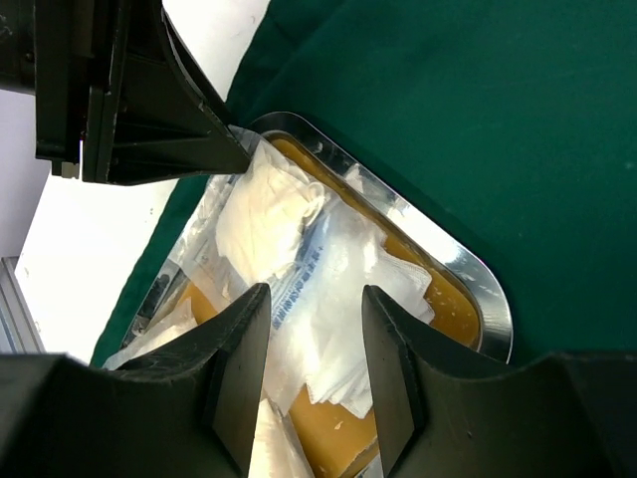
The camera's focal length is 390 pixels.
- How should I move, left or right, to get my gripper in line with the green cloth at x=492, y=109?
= right
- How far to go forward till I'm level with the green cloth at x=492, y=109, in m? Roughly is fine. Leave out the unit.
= 0.07
